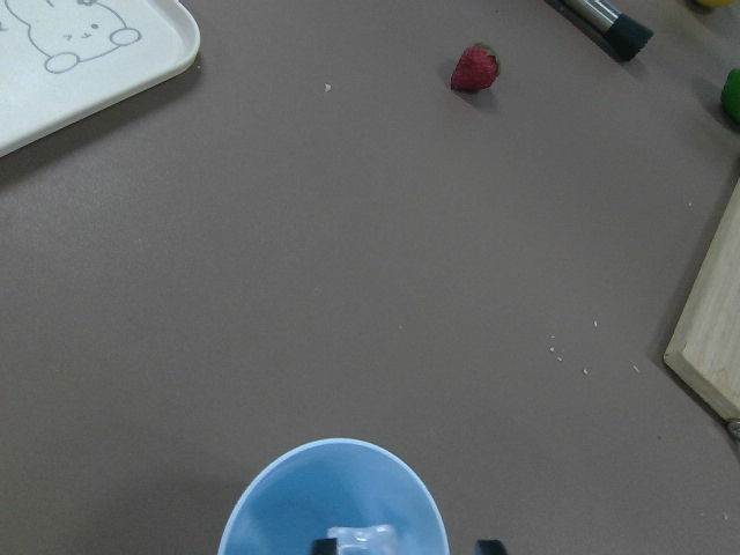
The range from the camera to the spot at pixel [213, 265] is 28.1 cm.
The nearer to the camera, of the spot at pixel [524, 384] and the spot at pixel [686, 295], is the spot at pixel [524, 384].
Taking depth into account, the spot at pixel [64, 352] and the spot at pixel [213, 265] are 7.9 cm apart.
